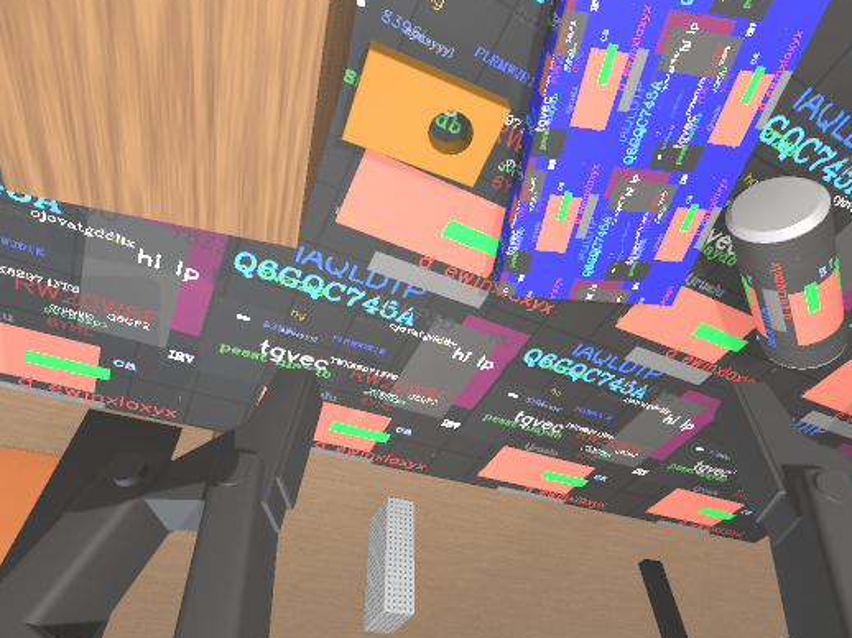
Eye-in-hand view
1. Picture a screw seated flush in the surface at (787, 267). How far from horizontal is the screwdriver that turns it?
69°
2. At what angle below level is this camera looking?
48°
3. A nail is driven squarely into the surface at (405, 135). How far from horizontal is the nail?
90°
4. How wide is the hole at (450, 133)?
0.023 m
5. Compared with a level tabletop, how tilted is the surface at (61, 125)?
0°
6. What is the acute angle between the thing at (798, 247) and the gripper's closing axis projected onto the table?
59°
